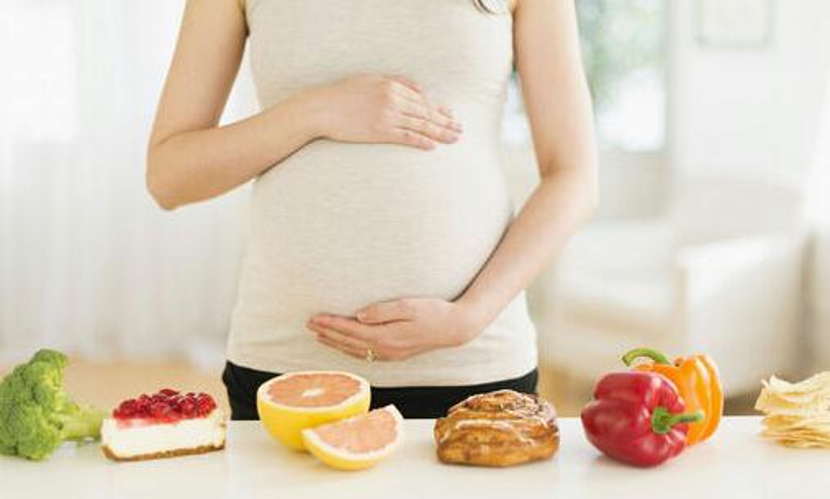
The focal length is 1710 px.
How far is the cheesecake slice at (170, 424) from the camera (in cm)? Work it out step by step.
Endpoints: (100, 429), (226, 417)
Actual size ≈ 11.8 cm
Apparent size = sqrt((226 - 100)^2 + (429 - 417)^2) = 127 px
Distance from the camera = focal length * actual size / apparent size = 1710 * 11.8 / 127 = 158.9 cm
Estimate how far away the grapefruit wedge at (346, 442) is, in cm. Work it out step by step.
Endpoints: (305, 447), (403, 419)
Actual size ≈ 9.3 cm
Apparent size = sqrt((403 - 305)^2 + (447 - 419)^2) = 102 px
Distance from the camera = focal length * actual size / apparent size = 1710 * 9.3 / 102 = 155.9 cm
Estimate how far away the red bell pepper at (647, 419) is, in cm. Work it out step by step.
Endpoints: (580, 419), (700, 419)
Actual size ≈ 10.8 cm
Apparent size = 700 - 580 = 120 px
Distance from the camera = focal length * actual size / apparent size = 1710 * 10.8 / 120 = 153.9 cm
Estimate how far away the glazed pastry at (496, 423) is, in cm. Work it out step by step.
Endpoints: (434, 437), (558, 422)
Actual size ≈ 11.3 cm
Apparent size = sqrt((558 - 434)^2 + (437 - 422)^2) = 125 px
Distance from the camera = focal length * actual size / apparent size = 1710 * 11.3 / 125 = 154.6 cm
